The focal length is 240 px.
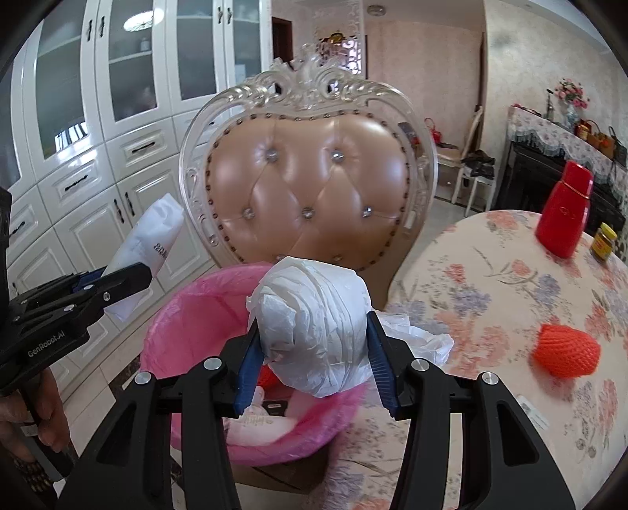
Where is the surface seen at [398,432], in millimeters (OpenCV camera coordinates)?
(80, 167, 180)

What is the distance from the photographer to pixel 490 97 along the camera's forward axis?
1.50 m

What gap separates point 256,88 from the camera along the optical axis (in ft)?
1.28

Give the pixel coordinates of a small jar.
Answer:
[602, 241]

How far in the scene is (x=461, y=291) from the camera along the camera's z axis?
31.7 centimetres

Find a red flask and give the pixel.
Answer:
(563, 214)

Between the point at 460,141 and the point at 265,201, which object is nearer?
the point at 265,201

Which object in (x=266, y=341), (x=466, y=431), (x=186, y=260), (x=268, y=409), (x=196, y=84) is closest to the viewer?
(x=466, y=431)

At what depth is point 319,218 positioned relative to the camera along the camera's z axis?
475 millimetres

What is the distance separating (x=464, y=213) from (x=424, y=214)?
2142 millimetres

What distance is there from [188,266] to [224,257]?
39.25 inches

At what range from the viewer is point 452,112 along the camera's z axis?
8.929ft

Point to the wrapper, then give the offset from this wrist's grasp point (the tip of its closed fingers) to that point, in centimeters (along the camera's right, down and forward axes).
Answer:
(152, 239), offset (-11.1, -5.0, 0.7)

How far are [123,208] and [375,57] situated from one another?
405.5 centimetres

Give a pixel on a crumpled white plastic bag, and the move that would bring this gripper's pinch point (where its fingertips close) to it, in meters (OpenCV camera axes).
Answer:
[314,325], offset (-0.001, -0.010, -0.035)

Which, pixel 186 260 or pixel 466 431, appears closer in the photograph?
pixel 466 431

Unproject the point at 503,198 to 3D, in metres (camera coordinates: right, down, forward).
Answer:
(1.731, -0.561, 1.677)

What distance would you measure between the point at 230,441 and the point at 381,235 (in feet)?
1.54

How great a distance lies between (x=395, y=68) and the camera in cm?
277.7

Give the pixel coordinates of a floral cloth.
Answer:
(490, 274)

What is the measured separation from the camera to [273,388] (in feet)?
1.17

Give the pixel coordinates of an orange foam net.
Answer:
(565,349)

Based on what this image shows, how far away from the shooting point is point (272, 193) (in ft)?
1.49
